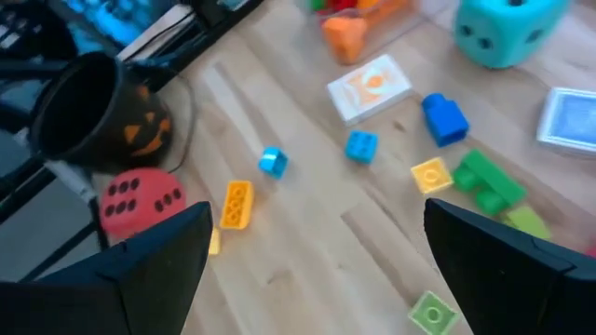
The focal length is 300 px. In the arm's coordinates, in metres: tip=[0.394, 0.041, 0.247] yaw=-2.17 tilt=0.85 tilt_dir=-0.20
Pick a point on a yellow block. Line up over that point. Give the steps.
Yellow block: pixel (431, 173)
Going straight down, the gripper lands at: (403, 268)
Offset right in the image ≈ 0.043 m
Offset up in the image ≈ 0.095 m
Image right, in the arm's axes = (cos(yaw), sin(yaw)) = (cos(-2.17), sin(-2.17)) = (-0.564, -0.826)
Image up, in the arm's axes = (-sin(yaw), cos(yaw)) = (0.826, -0.564)
Move = offset right * image right + offset up * image up = 0.043 * (-0.564, -0.826) + 0.095 * (0.826, -0.564) = (0.054, -0.089) m
Target = tip + move = (0.394, 0.041) + (0.054, -0.089) = (0.448, -0.048) m
Length of the move = sqrt(0.054^2 + (-0.089)^2) = 0.104 m
Lined up before moving (within 0.02 m)? 0.104 >= 0.02, so no
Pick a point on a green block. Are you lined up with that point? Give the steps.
Green block: pixel (522, 218)
Going straight down, the gripper lands at: (403, 268)
Offset right in the image ≈ 0.113 m
Offset up in the image ≈ 0.038 m
Image right, in the arm's axes = (cos(yaw), sin(yaw)) = (cos(-2.17), sin(-2.17)) = (-0.564, -0.826)
Image up, in the arm's axes = (-sin(yaw), cos(yaw)) = (0.826, -0.564)
Move = offset right * image right + offset up * image up = 0.113 * (-0.564, -0.826) + 0.038 * (0.826, -0.564) = (-0.032, -0.115) m
Target = tip + move = (0.394, 0.041) + (-0.032, -0.115) = (0.362, -0.074) m
Length of the move = sqrt((-0.032)^2 + (-0.115)^2) = 0.119 m
Lined up (within 0.02 m)? 0.119 >= 0.02, so no
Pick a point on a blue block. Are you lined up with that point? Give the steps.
Blue block: pixel (448, 125)
Going straight down, the gripper lands at: (403, 268)
Offset right in the image ≈ 0.068 m
Offset up in the image ≈ 0.145 m
Image right, in the arm's axes = (cos(yaw), sin(yaw)) = (cos(-2.17), sin(-2.17)) = (-0.564, -0.826)
Image up, in the arm's axes = (-sin(yaw), cos(yaw)) = (0.826, -0.564)
Move = offset right * image right + offset up * image up = 0.068 * (-0.564, -0.826) + 0.145 * (0.826, -0.564) = (0.081, -0.138) m
Target = tip + move = (0.394, 0.041) + (0.081, -0.138) = (0.475, -0.097) m
Length of the move = sqrt(0.081^2 + (-0.138)^2) = 0.160 m
Lined up (within 0.02 m)? 0.160 >= 0.02, so no
